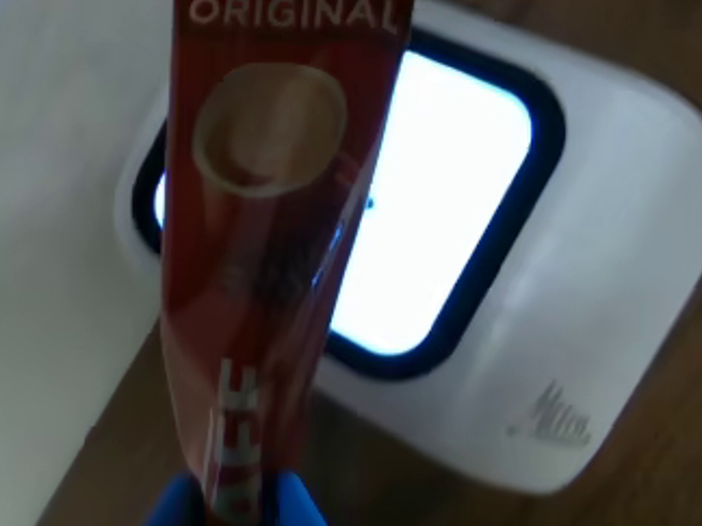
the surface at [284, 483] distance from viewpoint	8.8 cm.
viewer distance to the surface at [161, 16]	21.5 cm.
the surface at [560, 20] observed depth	23.3 cm.
